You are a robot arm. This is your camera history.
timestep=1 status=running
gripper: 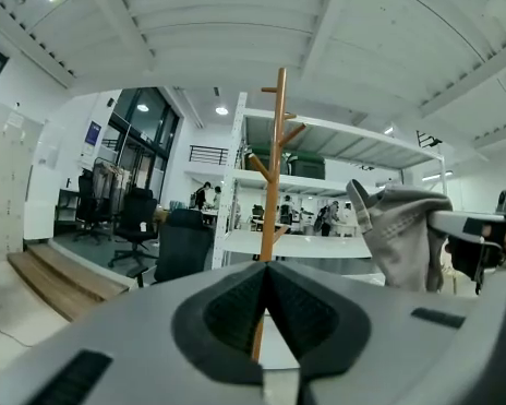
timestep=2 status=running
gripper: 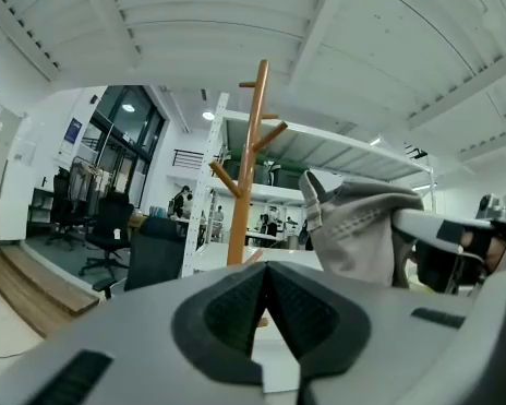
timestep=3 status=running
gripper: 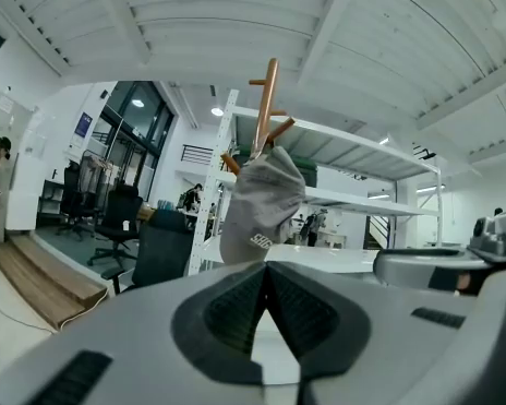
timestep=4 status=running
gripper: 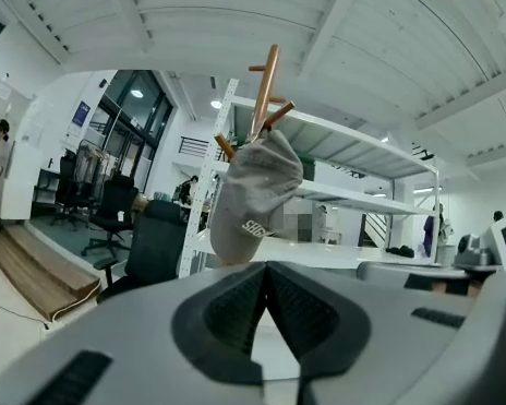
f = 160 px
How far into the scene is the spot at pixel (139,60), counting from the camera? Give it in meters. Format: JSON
{"estimate_m": 1.31}
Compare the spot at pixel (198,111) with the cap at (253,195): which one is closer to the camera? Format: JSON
{"estimate": "cap at (253,195)"}
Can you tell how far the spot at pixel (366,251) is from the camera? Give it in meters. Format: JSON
{"estimate_m": 1.23}
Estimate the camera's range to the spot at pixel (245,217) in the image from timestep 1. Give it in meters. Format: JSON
{"estimate_m": 6.22}
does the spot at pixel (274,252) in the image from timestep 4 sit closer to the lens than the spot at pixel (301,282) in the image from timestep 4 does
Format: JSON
{"estimate": false}
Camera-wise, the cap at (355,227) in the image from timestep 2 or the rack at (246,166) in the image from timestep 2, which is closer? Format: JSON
{"estimate": "cap"}
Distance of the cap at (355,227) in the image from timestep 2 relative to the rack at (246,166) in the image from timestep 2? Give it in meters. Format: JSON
{"estimate_m": 0.25}
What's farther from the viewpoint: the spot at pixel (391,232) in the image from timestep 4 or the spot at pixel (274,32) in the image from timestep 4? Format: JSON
{"estimate": "spot at pixel (391,232) in the image from timestep 4"}
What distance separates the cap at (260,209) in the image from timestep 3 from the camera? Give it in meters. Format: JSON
{"estimate_m": 0.27}
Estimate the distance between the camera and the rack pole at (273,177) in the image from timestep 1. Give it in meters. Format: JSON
{"estimate_m": 0.44}
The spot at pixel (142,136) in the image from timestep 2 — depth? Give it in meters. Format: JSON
{"estimate_m": 4.54}
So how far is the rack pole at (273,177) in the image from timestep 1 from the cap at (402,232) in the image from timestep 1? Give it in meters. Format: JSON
{"estimate_m": 0.32}
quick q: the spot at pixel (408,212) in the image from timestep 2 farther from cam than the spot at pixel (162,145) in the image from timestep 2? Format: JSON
{"estimate": false}
